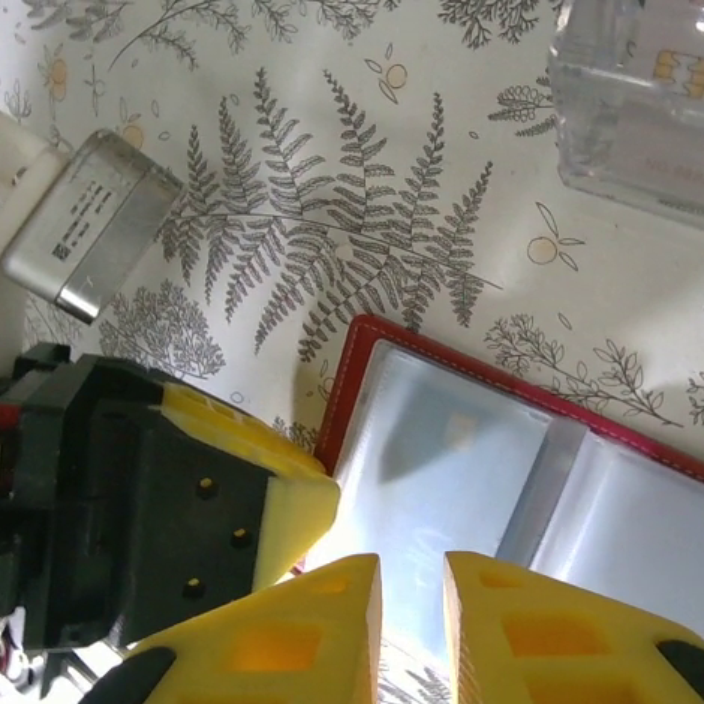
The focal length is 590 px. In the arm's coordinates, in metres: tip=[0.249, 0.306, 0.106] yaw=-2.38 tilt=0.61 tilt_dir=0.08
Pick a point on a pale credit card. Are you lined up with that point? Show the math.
Pale credit card: pixel (701, 60)
Spot straight below the gripper: (550, 464)
Error right in the image ≈ 0.039 m
Error up in the image ≈ 0.096 m
Image right, in the arm's axes = (cos(yaw), sin(yaw)) = (cos(-2.38), sin(-2.38)) = (-0.724, -0.690)
Image up, in the arm's axes = (-sin(yaw), cos(yaw)) = (0.690, -0.724)
Move = error right × image right + error up × image up = 0.039 × (-0.724, -0.690) + 0.096 × (0.690, -0.724) = (0.038, -0.096) m
Target = tip + move = (0.249, 0.306) + (0.038, -0.096) = (0.287, 0.210) m
Distance to move = √(0.038² + (-0.096)²) = 0.103 m
Lined up (within 0.02 m)? 0.103 ≥ 0.02, so no
